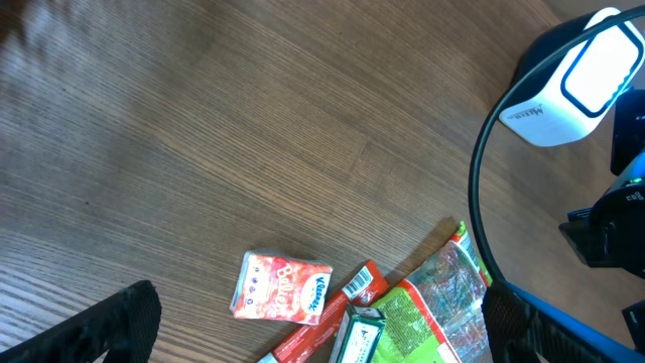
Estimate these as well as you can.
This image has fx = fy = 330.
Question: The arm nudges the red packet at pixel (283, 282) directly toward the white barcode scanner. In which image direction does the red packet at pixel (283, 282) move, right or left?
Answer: Right

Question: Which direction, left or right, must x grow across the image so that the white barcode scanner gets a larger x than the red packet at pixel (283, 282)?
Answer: Right

